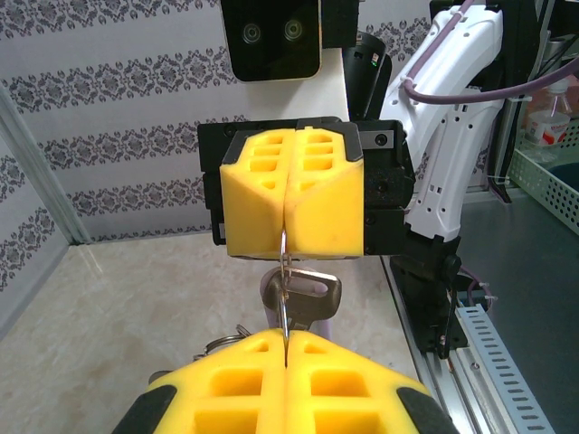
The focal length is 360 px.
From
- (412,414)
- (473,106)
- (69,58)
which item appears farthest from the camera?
(69,58)

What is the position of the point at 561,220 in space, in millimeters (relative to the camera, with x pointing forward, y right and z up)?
(679, 537, 0)

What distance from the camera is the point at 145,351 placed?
0.578 meters

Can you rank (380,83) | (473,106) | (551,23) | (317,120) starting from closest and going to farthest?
(317,120) → (380,83) → (473,106) → (551,23)

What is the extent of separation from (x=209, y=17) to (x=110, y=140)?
33.9cm

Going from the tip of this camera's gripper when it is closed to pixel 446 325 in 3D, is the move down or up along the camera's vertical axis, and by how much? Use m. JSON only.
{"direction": "down", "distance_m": 0.122}

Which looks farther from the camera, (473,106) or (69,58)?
(69,58)

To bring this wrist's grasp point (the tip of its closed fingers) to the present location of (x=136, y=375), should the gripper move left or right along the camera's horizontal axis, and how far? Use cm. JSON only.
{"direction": "left", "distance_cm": 22.8}

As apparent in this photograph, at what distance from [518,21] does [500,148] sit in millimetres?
473

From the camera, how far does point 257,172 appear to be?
0.385 ft

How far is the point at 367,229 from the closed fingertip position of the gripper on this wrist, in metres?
0.097

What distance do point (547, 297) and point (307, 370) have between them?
64.4 cm

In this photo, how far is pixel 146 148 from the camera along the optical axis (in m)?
0.780

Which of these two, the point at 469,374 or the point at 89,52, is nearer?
the point at 469,374

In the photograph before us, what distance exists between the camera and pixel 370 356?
20.43 inches

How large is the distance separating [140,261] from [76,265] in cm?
15.7

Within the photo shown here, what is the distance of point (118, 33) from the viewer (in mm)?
645

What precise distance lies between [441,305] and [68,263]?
0.775m

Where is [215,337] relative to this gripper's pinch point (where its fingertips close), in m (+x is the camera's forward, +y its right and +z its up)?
(0.489, -0.112, -0.159)

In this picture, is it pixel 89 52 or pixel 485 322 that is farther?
pixel 89 52

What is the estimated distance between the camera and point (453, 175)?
446 mm

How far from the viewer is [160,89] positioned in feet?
2.315

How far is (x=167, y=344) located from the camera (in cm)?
58.4

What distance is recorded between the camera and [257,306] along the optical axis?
2.054 feet

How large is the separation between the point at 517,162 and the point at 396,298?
441mm

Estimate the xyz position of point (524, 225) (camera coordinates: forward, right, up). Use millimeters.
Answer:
(693, 474, -11)

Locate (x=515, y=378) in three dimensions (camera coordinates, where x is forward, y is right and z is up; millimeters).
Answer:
(464, 306, -209)
